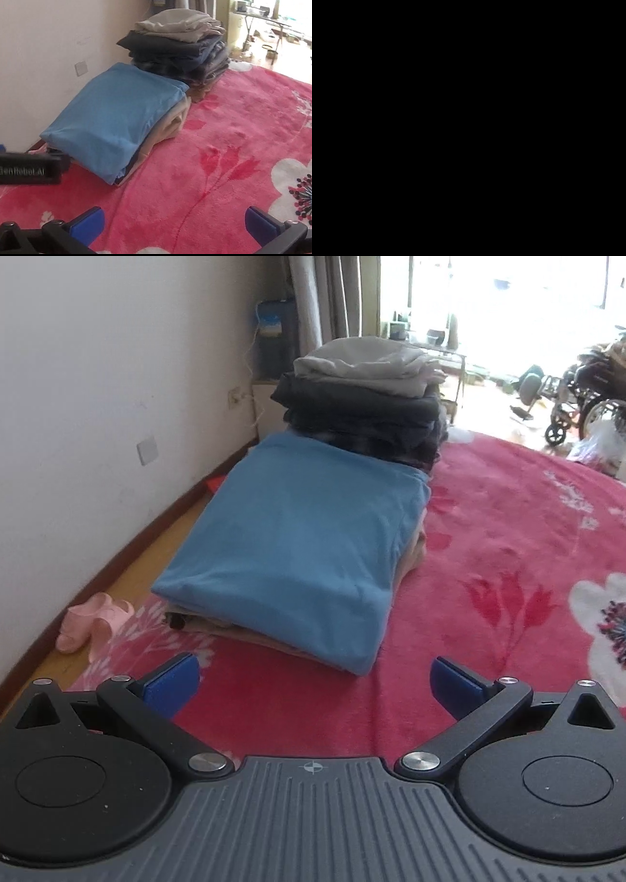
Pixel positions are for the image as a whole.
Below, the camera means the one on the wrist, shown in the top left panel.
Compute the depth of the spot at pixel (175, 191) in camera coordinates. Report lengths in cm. Estimated at 35.6 cm.
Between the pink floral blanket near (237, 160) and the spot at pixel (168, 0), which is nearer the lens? That would be the pink floral blanket near (237, 160).
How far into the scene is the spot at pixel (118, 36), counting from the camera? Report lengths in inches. Roughly 53.5 in.
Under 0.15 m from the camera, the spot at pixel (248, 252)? no
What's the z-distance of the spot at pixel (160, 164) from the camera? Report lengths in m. Its depth is about 0.404 m.
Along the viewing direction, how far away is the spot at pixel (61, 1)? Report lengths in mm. It's about 969 mm away.
